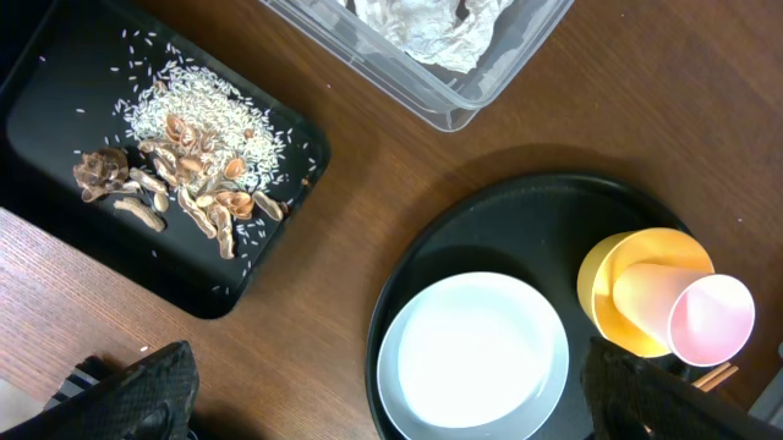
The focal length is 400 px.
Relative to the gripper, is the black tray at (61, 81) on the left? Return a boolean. true
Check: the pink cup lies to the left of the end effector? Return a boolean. false
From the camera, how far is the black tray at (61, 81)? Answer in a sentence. It's 32.8 cm away.
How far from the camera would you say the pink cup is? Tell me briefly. Depth: 31.6 cm.
